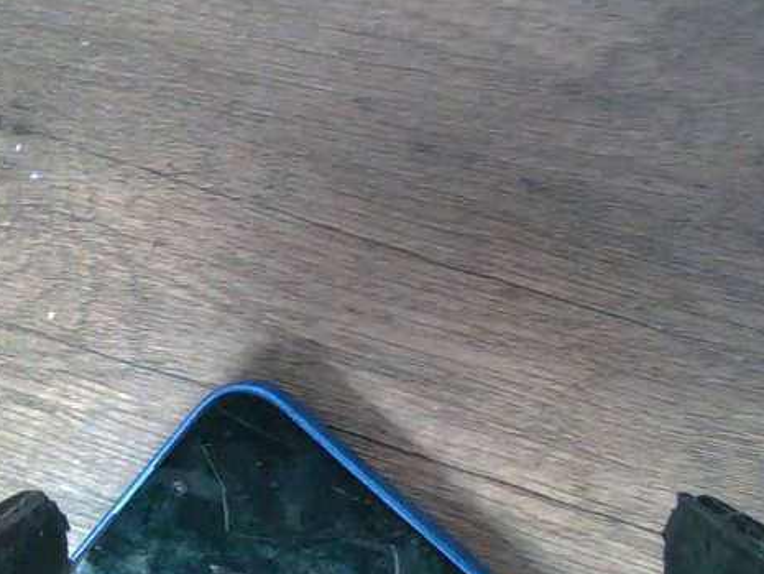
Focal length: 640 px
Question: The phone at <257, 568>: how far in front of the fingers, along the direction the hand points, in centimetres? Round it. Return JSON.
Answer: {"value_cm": 2}

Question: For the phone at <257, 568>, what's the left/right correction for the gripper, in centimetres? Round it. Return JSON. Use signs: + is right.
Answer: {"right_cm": -2}

